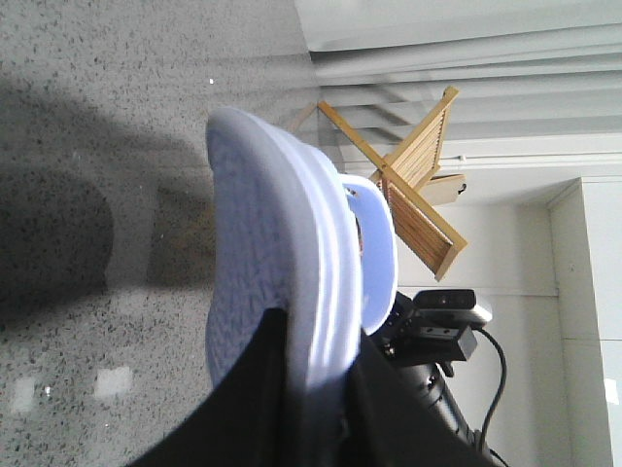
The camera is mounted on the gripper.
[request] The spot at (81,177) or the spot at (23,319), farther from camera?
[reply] spot at (81,177)
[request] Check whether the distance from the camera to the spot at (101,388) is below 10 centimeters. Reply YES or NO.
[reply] NO
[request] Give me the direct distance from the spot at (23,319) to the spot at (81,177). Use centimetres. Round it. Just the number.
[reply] 7
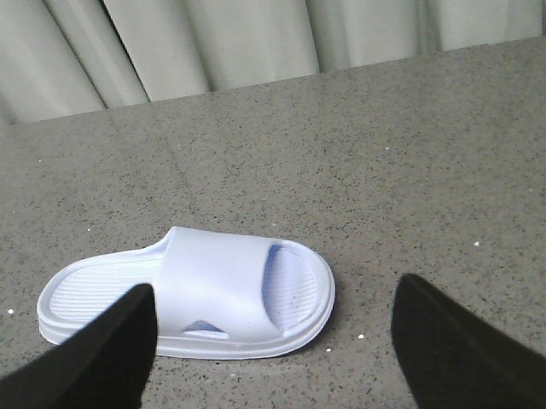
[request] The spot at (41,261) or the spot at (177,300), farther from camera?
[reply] spot at (41,261)
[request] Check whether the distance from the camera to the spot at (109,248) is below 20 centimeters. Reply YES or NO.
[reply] NO
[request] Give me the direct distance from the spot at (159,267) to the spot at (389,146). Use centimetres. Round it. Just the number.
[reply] 27
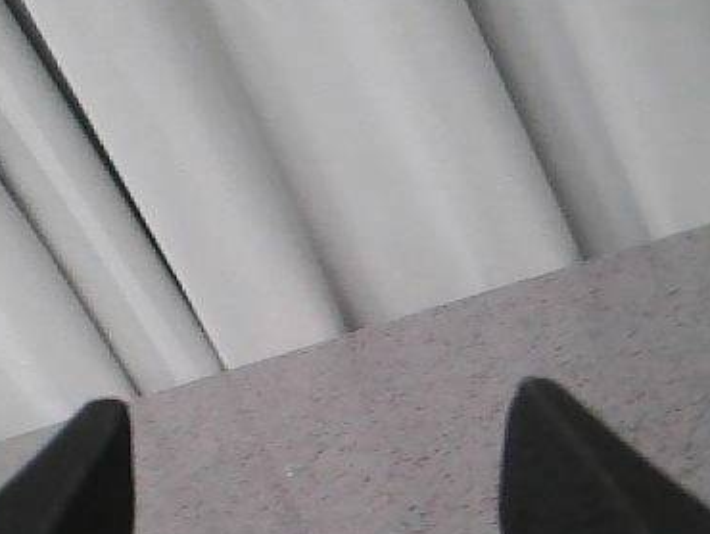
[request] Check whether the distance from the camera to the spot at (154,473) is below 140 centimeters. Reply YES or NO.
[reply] YES
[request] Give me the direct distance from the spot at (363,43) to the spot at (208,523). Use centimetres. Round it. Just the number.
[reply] 30
